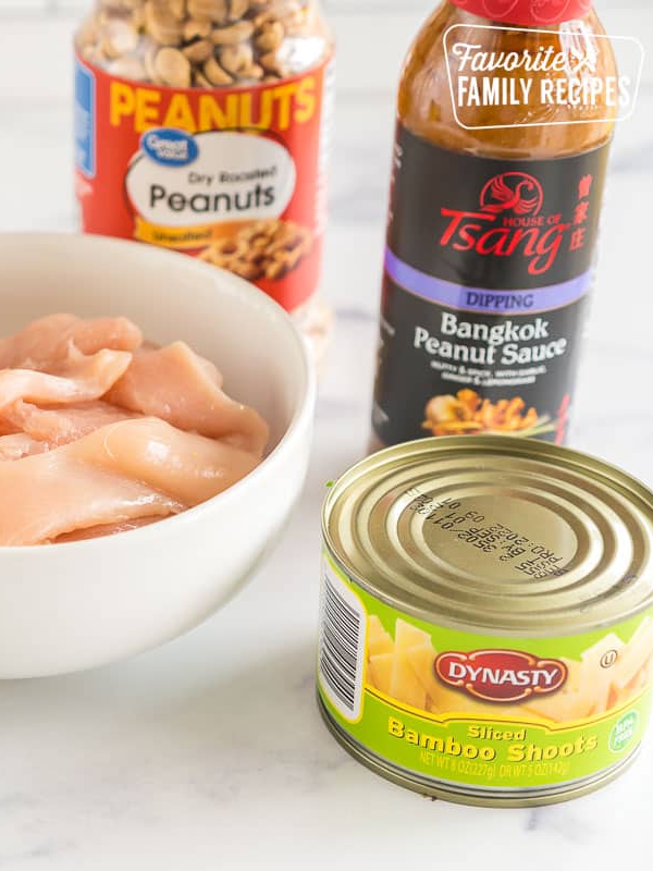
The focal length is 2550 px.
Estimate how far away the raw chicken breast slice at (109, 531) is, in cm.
68.3
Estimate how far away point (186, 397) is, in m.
0.729
